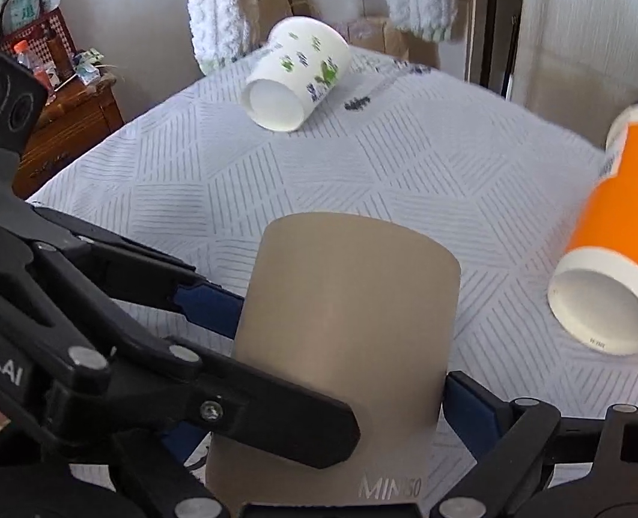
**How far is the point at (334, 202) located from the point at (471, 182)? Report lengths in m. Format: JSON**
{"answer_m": 0.090}

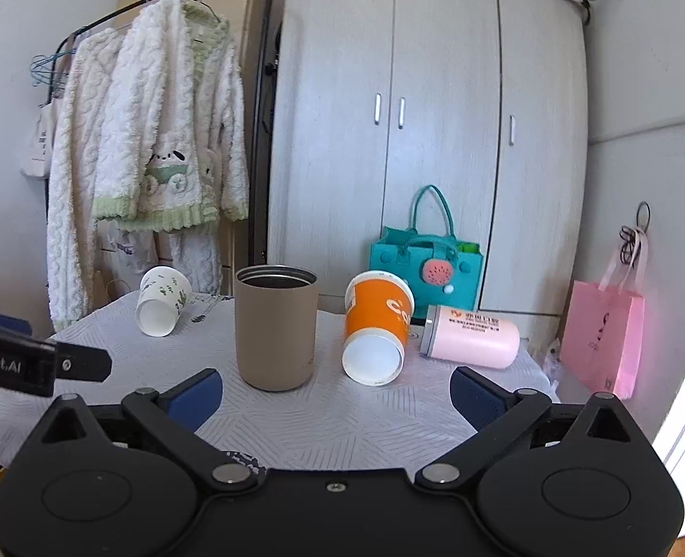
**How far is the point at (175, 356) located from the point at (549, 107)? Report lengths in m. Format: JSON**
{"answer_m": 1.195}

